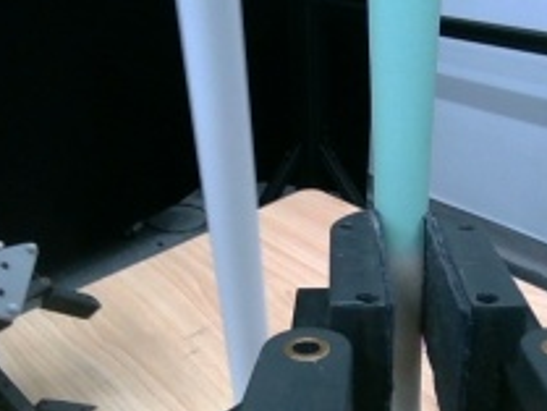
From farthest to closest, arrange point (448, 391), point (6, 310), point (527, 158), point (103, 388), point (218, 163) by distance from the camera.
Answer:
point (527, 158) → point (103, 388) → point (6, 310) → point (218, 163) → point (448, 391)

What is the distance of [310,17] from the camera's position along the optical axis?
1.439 meters

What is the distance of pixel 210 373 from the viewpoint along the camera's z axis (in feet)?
1.633

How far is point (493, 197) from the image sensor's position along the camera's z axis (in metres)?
1.644

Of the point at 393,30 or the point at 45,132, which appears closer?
the point at 393,30

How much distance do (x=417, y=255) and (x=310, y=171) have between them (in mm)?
1627

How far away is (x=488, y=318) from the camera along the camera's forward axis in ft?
0.231

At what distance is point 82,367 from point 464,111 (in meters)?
1.392

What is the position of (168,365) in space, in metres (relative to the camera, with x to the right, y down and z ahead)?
(-0.090, 0.140, 0.511)

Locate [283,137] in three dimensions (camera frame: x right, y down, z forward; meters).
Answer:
(0.042, -0.233, 1.980)

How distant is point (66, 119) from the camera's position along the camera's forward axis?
1552mm

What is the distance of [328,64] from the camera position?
1.539 meters

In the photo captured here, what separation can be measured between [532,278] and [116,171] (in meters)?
1.215

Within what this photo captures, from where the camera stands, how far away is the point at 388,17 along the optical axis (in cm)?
8.1

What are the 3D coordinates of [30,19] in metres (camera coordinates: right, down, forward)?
(-0.554, -0.429, 1.412)

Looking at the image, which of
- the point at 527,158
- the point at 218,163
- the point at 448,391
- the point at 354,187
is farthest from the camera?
the point at 354,187

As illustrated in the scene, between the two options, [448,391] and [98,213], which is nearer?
[448,391]

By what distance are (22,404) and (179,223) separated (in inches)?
59.75

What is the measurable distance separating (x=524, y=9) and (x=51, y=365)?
131.3cm

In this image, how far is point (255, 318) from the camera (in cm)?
23.4

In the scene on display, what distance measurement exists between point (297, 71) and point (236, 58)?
141.2cm

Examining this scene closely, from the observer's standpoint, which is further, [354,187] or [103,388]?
[354,187]

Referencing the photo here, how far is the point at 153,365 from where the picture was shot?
20.22 inches
